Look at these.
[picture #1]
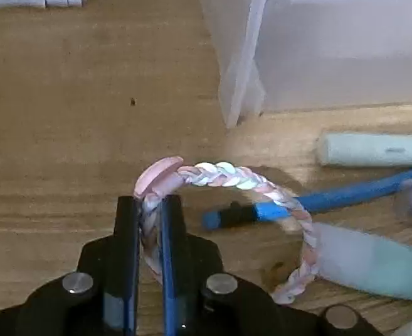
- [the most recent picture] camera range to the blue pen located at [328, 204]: 16.6 cm
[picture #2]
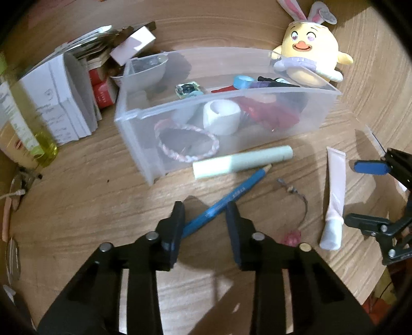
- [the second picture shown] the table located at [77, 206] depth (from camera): 12.5 cm
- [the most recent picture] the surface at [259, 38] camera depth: 28.5 cm
